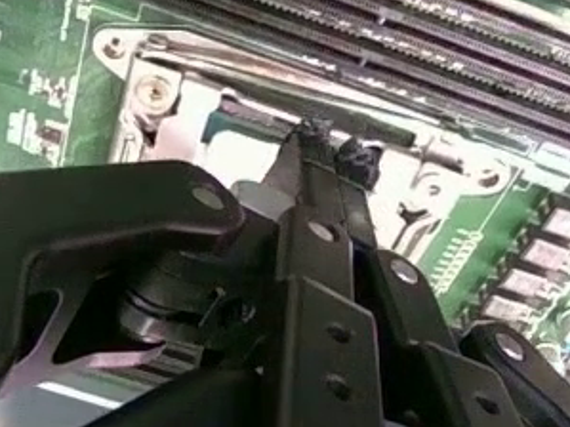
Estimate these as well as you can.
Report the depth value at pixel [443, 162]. It's roughly 0.182 m from the lens.
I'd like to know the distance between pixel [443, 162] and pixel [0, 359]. It comes to 0.131 m.
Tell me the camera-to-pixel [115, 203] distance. About 0.100 m.
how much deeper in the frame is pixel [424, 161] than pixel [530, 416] It's 0.072 m deeper.
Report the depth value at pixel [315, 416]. Close to 0.075 m.
